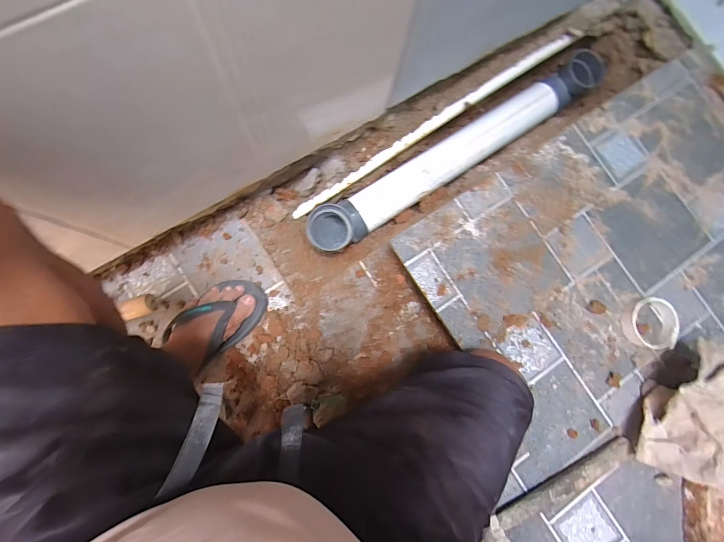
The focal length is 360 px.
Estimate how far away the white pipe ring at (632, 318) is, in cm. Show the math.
Endpoints: (620, 322), (679, 322)
True span ~ 10.9 cm
Span in the image = 679 - 620 = 59 px
Depth = focal length * true span / span in the image = 360 * 10.9 / 59 = 66.5 cm
